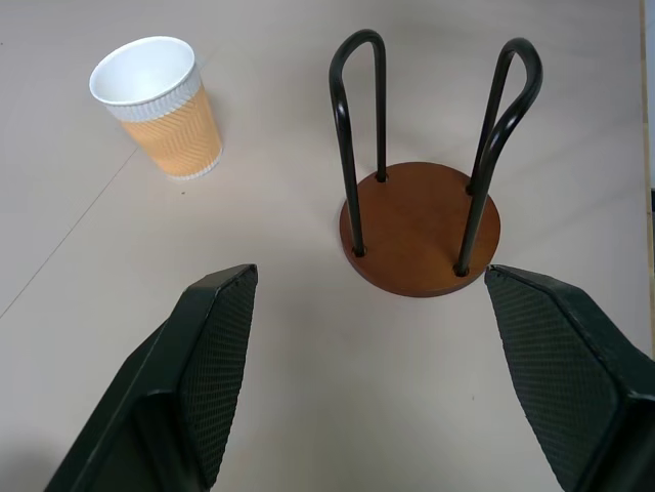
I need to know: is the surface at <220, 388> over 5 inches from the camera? No.
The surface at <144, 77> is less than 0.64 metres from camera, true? Yes.
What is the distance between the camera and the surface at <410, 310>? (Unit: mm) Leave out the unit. 248
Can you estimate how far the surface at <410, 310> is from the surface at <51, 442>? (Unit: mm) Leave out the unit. 232
